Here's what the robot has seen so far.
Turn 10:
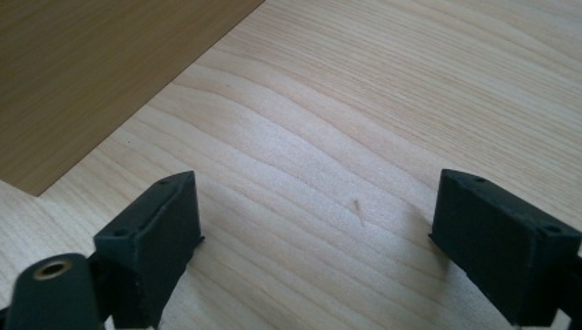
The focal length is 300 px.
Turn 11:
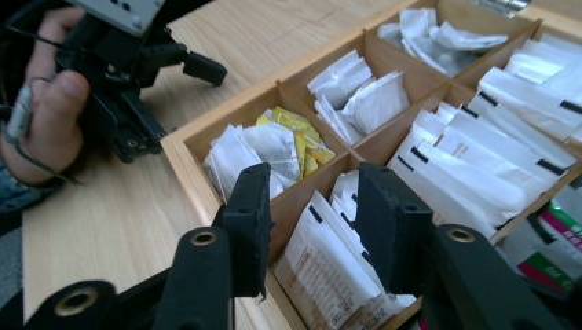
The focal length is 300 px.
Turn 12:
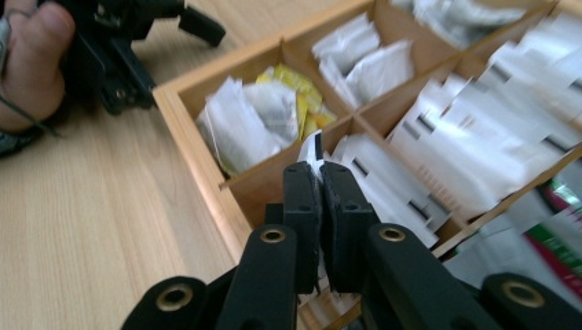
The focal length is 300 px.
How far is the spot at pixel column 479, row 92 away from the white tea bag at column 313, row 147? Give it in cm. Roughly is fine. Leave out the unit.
9
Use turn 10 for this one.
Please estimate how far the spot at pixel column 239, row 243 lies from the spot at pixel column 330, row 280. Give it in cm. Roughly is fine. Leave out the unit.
3
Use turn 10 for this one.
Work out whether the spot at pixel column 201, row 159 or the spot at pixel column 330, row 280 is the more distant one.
spot at pixel column 201, row 159
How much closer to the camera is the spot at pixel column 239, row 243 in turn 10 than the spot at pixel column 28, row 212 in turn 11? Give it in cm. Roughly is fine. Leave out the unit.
17
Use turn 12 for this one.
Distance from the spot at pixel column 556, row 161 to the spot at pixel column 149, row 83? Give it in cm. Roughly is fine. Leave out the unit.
23
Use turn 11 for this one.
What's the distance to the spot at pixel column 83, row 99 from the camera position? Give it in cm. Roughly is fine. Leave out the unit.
20
